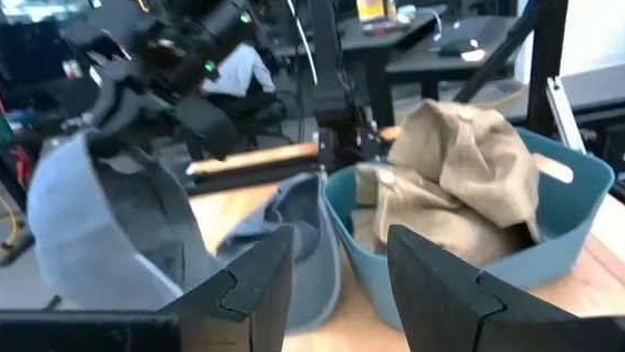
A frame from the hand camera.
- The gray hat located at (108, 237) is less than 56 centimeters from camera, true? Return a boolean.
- true
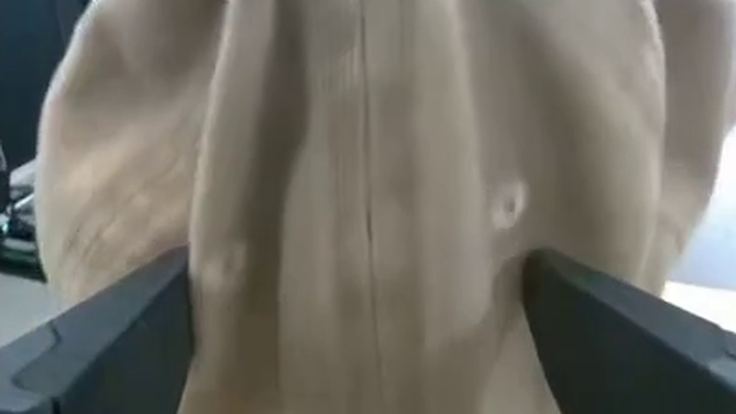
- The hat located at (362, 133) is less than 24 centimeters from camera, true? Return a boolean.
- true
